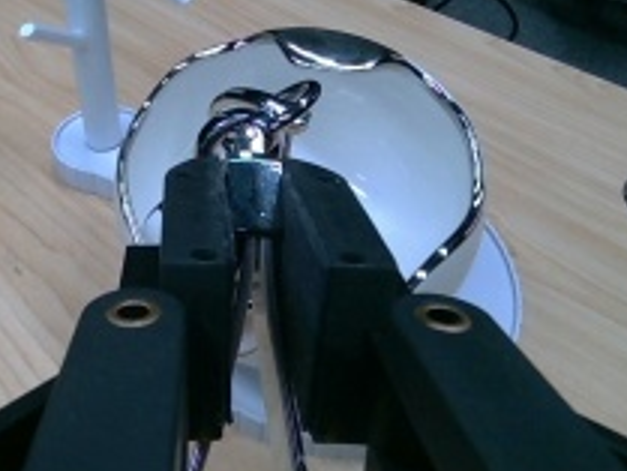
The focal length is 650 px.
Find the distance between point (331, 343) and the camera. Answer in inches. 3.2 inches
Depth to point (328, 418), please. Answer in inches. 3.3 inches
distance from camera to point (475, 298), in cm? 30.1 centimeters
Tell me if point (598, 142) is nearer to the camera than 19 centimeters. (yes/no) no
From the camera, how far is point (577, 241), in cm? 35.1 centimeters
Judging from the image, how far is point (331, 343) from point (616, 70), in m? 1.698 meters
